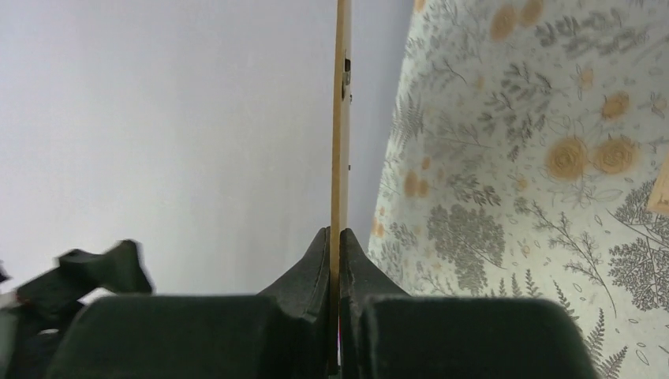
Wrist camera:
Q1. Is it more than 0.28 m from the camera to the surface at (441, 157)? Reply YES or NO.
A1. YES

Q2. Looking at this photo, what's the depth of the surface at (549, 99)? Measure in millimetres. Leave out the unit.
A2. 317

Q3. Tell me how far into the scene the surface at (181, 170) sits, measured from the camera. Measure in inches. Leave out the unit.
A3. 24.7

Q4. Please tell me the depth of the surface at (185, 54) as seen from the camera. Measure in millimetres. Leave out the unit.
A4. 569

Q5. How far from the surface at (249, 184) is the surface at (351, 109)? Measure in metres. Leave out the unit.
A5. 0.249

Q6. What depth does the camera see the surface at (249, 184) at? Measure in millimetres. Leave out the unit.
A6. 670

